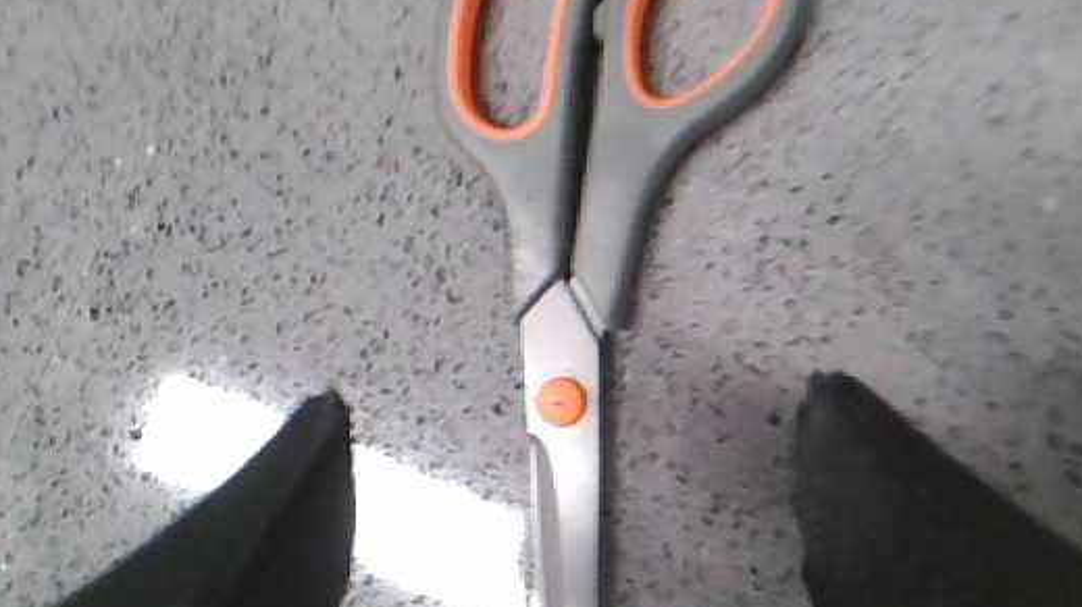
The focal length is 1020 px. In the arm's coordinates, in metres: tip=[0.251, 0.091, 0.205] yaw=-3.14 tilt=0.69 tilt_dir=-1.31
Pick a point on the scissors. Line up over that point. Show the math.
Scissors: at (579, 173)
Going straight down, the gripper lands at: (685, 477)
Gap right in the picture: about -0.018 m
Gap up in the picture: about 0.061 m
Picture right, in the arm's axes = (cos(yaw), sin(yaw)) = (cos(-3.14), sin(-3.14)) = (-1.000, -0.002)
Picture up, in the arm's axes = (-sin(yaw), cos(yaw)) = (0.002, -1.000)
Move = gap right * picture right + gap up * picture up = -0.018 * (-1.000, -0.002) + 0.061 * (0.002, -1.000) = (0.018, -0.061) m
Target = tip + move = (0.251, 0.091) + (0.018, -0.061) = (0.269, 0.030) m
Distance to move = sqrt(0.018^2 + (-0.061)^2) = 0.064 m
Lined up before moving (within 0.02 m)? 0.064 >= 0.02, so no
